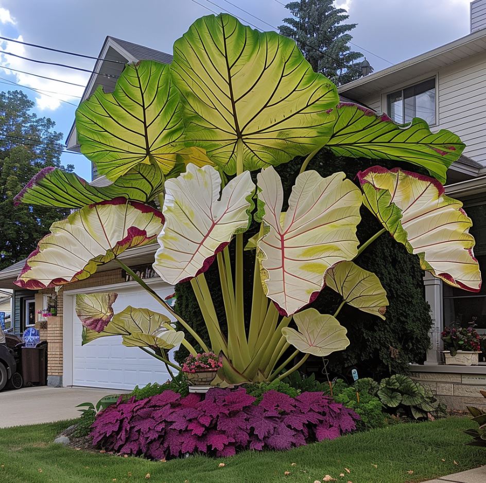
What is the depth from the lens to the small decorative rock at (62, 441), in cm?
565.2
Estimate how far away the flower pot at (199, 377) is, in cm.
539.5
